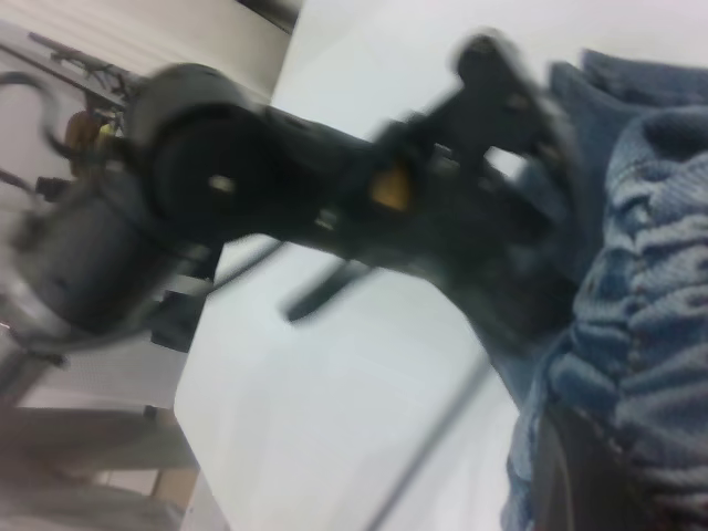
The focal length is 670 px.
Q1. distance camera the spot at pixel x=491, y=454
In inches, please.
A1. It's 17in away.

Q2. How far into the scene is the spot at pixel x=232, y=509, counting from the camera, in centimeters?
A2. That's 71cm.

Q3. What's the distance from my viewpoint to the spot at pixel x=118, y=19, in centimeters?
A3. 94cm from the camera.

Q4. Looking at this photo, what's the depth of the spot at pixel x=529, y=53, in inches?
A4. It's roughly 19in from the lens.

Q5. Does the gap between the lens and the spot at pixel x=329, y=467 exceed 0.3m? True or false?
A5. True.

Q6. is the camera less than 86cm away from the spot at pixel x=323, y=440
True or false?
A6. True.

